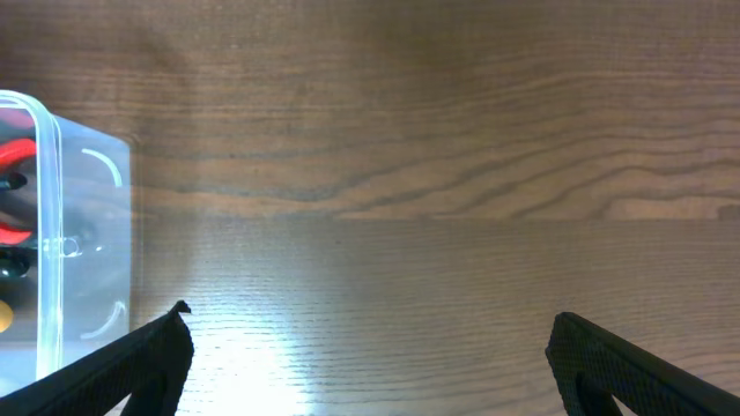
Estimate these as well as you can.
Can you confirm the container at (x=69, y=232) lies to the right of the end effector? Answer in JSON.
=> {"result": false}
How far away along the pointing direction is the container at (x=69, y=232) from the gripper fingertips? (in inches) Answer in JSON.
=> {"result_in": 4.5}
